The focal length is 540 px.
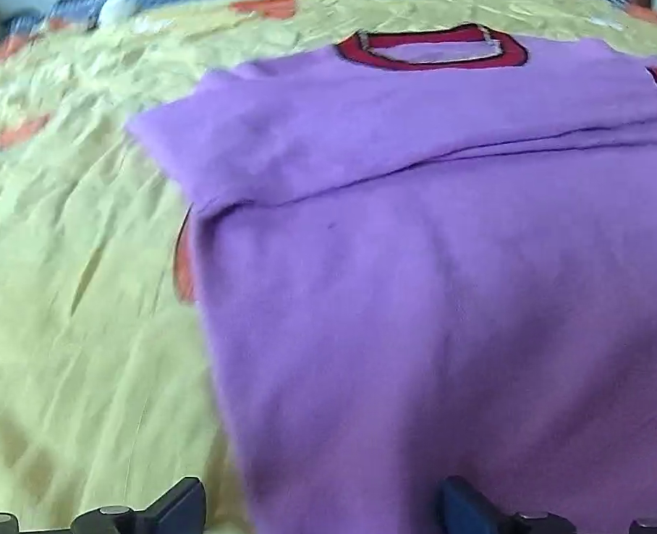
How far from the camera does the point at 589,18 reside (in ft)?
2.017

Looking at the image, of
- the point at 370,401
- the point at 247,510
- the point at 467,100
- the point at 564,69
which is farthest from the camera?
the point at 564,69

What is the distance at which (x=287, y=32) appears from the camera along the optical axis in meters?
0.553

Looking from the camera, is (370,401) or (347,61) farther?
(347,61)

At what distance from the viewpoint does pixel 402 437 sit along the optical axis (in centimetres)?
16.1

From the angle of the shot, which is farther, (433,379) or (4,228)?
(4,228)

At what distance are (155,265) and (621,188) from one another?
255 mm

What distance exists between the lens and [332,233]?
252 millimetres

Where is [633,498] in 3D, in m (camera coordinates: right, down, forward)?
(0.097, 0.068, 0.138)

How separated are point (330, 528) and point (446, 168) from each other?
0.210m

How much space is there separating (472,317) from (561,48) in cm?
40.7

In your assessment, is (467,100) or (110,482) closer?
(110,482)

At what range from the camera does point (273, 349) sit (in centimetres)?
19.9

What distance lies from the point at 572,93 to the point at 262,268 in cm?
29.3

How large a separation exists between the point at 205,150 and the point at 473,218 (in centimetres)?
15.6

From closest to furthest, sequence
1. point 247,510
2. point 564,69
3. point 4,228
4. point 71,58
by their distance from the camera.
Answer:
1. point 247,510
2. point 4,228
3. point 564,69
4. point 71,58

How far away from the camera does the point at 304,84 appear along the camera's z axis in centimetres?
39.1

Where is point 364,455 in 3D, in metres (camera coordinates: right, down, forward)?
(0.011, 0.057, 0.158)

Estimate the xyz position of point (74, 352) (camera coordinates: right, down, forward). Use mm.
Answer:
(-108, 33, 211)

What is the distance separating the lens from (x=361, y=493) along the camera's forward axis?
0.487 feet

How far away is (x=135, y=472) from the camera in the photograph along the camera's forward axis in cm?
16.5

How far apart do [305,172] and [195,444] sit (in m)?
0.168

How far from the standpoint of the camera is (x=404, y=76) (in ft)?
1.303
